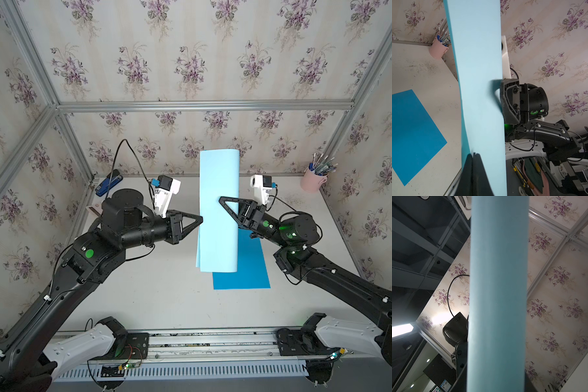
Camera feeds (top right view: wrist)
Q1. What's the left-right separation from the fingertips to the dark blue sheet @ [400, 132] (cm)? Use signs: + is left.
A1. +27.9

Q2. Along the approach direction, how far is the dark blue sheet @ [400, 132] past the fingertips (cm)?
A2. 25.3

